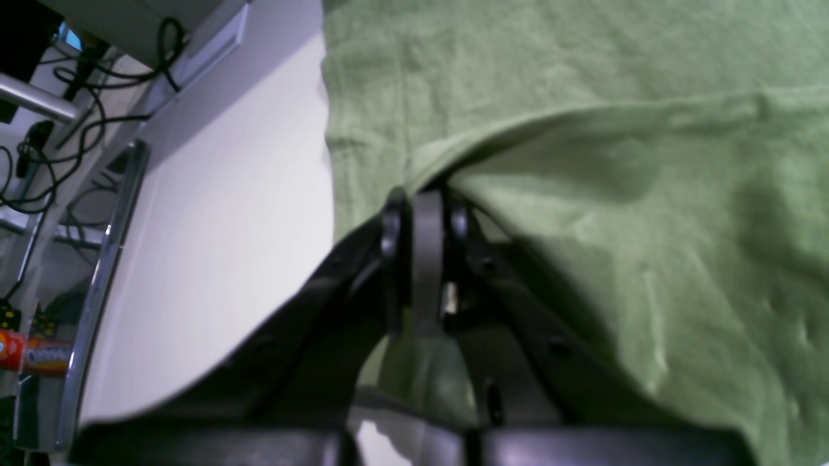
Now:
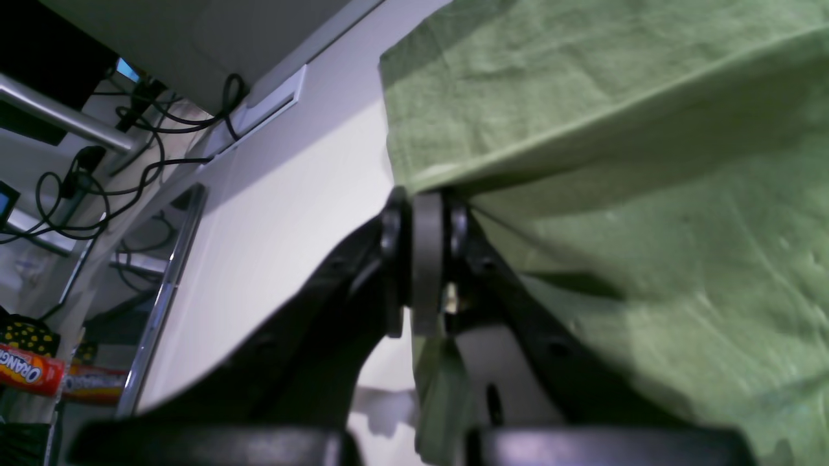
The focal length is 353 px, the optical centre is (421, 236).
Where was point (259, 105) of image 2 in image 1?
[200, 52]
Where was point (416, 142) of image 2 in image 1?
[353, 70]
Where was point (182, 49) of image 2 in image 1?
out of view
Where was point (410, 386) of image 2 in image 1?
hidden
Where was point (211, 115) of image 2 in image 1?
[150, 68]
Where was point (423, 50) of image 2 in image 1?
out of view
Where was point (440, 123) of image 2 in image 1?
[377, 48]
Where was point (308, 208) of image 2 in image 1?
[248, 153]
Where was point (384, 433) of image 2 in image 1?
hidden
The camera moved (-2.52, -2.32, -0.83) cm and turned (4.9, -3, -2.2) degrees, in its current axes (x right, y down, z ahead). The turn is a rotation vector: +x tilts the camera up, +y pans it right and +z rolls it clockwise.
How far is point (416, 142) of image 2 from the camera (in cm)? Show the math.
Match in image 1: (353, 70)
Lens distortion: small
With the camera's turn undone = (353, 70) rotated by (-4.9, 3, 2.2) degrees = (380, 105)
Parallax in y = 105 - 142 = -37 px
Pixels from centre = 105 - 236 = -131 px
Depth = (focal length * move down - pixels from centre * move ahead) / parallax = (353 * (-2.32) - (-131) * (-0.83)) / (-37) = (-818.96 - 108.73) / (-37) = -927.69 / (-37) = 25.1 cm
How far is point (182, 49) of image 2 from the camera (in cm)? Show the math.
Match in image 1: out of view, so can't triangulate
Estimated depth: about 47.4 cm
